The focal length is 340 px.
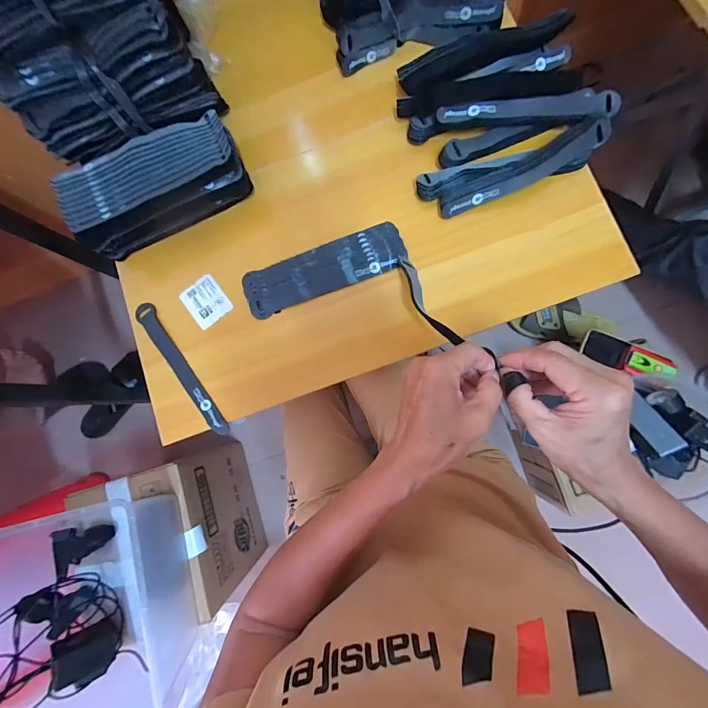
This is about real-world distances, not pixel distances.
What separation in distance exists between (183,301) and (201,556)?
0.48 meters

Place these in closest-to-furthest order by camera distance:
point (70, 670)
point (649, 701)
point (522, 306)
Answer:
point (649, 701), point (522, 306), point (70, 670)

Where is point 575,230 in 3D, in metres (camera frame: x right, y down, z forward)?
(0.262, -0.146, 0.401)

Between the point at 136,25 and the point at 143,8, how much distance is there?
0.02 m

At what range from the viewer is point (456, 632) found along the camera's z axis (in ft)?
0.65

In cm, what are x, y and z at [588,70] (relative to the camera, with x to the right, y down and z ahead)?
(66.7, -80.6, 96.7)

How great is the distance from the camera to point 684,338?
0.83 meters

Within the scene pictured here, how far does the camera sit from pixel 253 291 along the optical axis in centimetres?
42.0

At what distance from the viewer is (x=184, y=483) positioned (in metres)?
0.64

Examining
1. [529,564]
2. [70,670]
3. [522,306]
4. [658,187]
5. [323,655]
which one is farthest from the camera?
[658,187]

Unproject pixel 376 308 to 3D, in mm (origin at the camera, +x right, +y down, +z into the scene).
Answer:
(27, -57, 419)

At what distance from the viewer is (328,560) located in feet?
0.91

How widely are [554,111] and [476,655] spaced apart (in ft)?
1.69

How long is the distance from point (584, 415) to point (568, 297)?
0.706 feet

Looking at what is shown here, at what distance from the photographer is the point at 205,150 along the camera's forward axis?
0.38 metres

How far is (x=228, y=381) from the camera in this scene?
0.42 m

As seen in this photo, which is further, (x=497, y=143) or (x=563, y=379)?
(x=497, y=143)

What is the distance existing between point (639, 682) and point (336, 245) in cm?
42.1

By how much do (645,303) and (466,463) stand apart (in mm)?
819

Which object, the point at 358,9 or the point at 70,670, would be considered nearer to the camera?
the point at 358,9

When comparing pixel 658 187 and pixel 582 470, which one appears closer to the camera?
pixel 582 470

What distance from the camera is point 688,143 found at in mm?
878

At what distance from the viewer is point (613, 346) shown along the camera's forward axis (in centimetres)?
70.6
